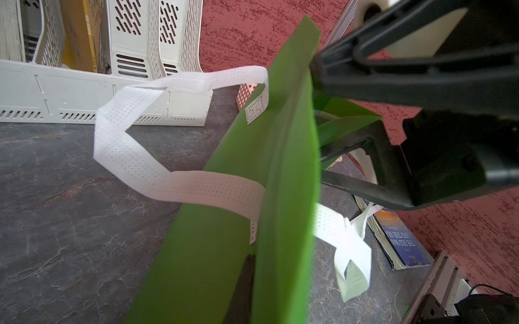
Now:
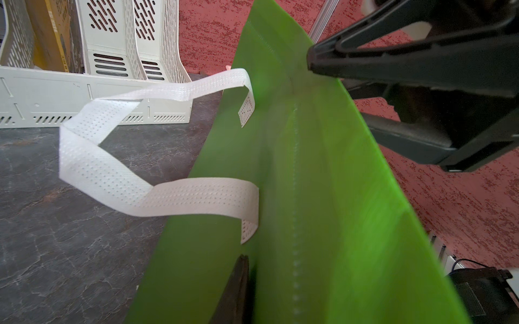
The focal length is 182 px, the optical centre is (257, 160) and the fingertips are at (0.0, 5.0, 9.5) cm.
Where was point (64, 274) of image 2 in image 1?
[82, 269]
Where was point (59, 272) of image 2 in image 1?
[77, 267]
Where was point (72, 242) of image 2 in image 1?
[90, 238]
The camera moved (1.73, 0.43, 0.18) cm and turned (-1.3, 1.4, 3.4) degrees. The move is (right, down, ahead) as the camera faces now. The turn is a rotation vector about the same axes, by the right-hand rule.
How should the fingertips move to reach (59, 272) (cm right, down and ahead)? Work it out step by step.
In image 1: (77, 267)
Lens distortion: small
Without the rotation = (77, 267) rotated by (1.3, -1.4, -3.4) degrees = (77, 275)
Shift in x = 77 - 59 = 18 px
Pixels from centre = 77 - 257 = -180 px
Depth = (focal length · move right - pixels from centre · move ahead) / shift = (182 · 1.73 - (-180) · 0.18) / 18 = (314.86 - (-32.4)) / 18 = 347.26 / 18 = 19.3 cm
Right of the camera ≈ -21.1 cm
Down from the camera ≈ 11.2 cm
From the fingertips = (right, down, depth) - fingertips = (-21.1, 11.2, 19.3) - (0.0, 5.0, 9.5) = (-21.1, 6.2, 9.8) cm
Between the fingers? no
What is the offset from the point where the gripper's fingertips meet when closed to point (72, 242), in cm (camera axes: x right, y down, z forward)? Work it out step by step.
In image 1: (90, 238)
Lens distortion: small
Without the rotation = (90, 238) rotated by (1.3, -1.4, -3.4) degrees = (88, 245)
Shift in x = 88 - 72 = 16 px
Pixels from centre = 88 - 257 = -169 px
Depth = (focal length · move right - pixels from centre · move ahead) / shift = (182 · 1.73 - (-169) · 0.18) / 16 = (314.86 - (-30.42)) / 16 = 345.28 / 16 = 21.6 cm
Right of the camera ≈ -22.1 cm
Down from the camera ≈ 9.1 cm
From the fingertips = (right, down, depth) - fingertips = (-22.1, 9.1, 21.6) - (0.0, 5.0, 9.5) = (-22.1, 4.1, 12.1) cm
Between the fingers? no
